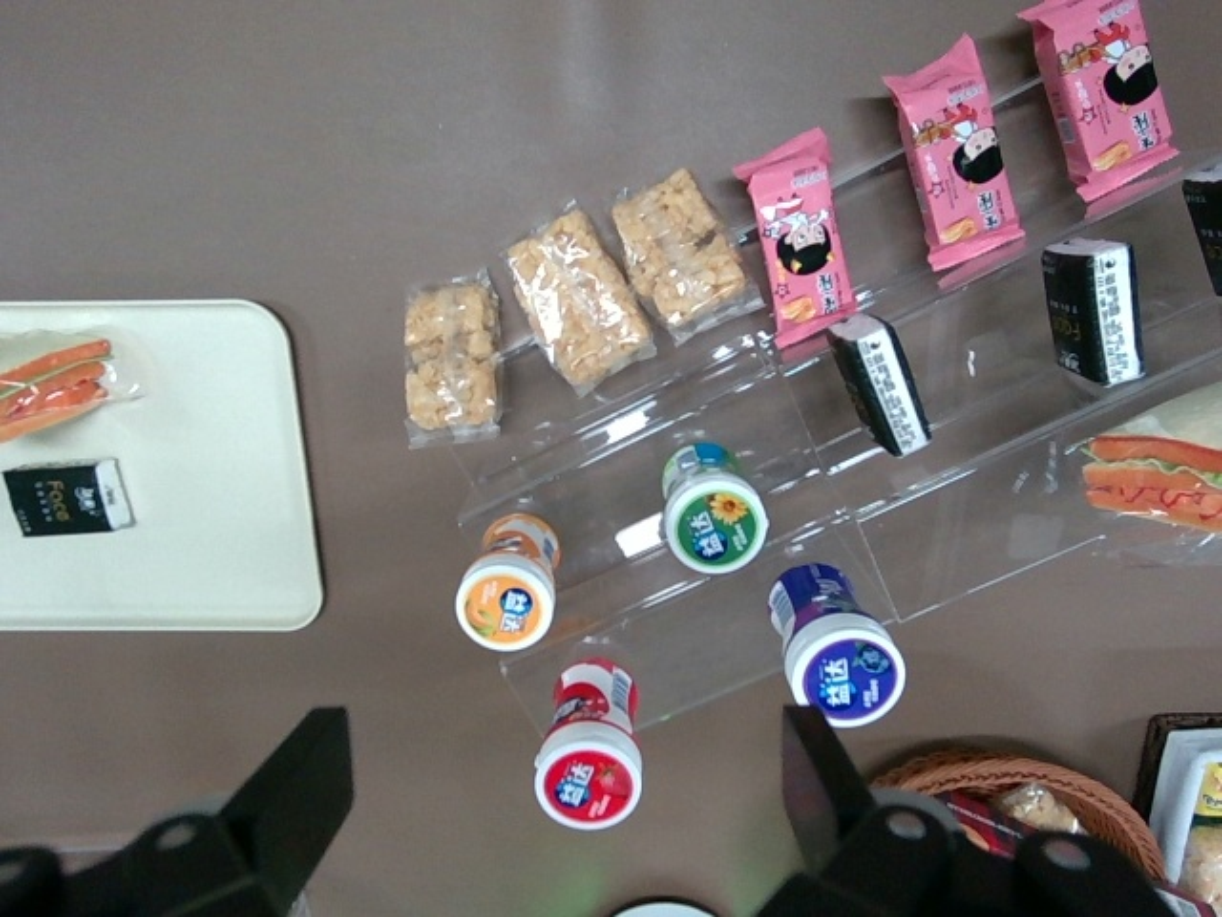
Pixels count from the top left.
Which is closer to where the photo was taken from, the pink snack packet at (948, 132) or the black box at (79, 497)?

pink snack packet

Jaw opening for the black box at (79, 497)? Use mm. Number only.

53

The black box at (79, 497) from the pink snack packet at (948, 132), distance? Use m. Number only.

0.650

